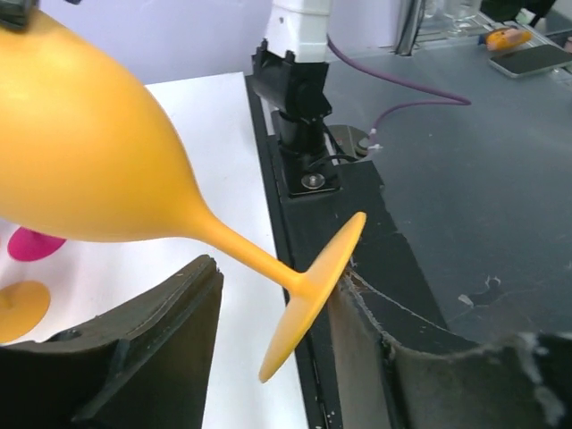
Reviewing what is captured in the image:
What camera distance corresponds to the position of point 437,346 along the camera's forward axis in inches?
2.62

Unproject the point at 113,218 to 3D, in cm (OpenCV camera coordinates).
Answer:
(-6.4, 0.1, 14.2)

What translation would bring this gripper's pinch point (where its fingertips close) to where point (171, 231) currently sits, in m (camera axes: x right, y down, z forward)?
(-0.041, -0.011, 0.006)

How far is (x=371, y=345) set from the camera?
0.227ft

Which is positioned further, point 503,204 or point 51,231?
point 503,204

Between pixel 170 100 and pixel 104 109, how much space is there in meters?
0.596

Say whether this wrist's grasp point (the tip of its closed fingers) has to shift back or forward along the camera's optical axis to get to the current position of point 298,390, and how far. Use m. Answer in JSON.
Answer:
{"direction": "forward", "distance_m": 0.194}

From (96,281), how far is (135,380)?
0.410 metres

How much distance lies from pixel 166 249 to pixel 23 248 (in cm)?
17.8

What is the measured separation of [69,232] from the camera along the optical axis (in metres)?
0.145

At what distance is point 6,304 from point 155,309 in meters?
0.416

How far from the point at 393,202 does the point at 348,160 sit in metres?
0.095

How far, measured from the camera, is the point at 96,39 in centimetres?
69.8

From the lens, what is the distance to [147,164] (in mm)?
140

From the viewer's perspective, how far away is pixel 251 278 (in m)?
0.427

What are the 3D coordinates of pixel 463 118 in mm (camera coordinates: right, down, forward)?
(278, -151, 608)

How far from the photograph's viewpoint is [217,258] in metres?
0.448

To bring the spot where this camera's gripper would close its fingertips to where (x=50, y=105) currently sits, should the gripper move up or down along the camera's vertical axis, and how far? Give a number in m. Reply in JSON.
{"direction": "up", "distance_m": 0.055}

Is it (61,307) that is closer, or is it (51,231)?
(51,231)

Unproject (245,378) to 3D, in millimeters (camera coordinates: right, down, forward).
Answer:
(-37, 150, 352)

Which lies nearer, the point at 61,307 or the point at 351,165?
the point at 61,307

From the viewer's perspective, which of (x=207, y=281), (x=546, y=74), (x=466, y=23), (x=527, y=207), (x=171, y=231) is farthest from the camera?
(x=466, y=23)

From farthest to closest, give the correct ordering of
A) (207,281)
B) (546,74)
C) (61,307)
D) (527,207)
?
1. (546,74)
2. (527,207)
3. (61,307)
4. (207,281)

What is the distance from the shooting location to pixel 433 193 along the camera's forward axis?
1.639 ft

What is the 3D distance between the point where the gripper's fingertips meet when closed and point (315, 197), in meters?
0.358

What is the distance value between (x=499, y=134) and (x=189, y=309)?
0.604 m

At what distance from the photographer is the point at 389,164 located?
53.9 centimetres
